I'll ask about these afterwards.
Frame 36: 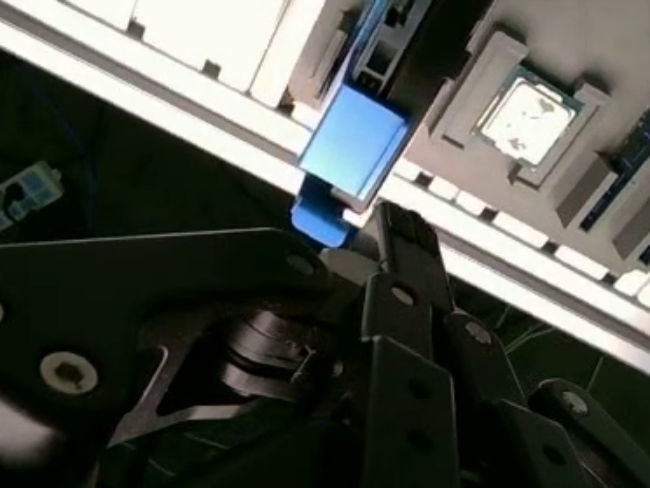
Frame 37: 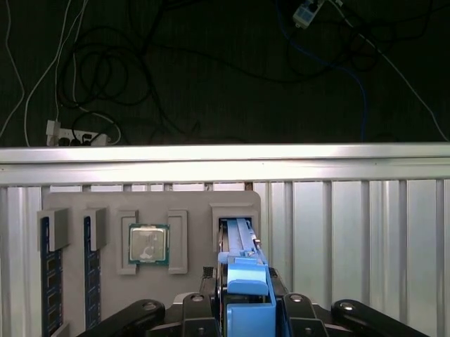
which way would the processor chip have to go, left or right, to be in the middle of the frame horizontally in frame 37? right
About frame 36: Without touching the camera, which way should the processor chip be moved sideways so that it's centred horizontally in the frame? left
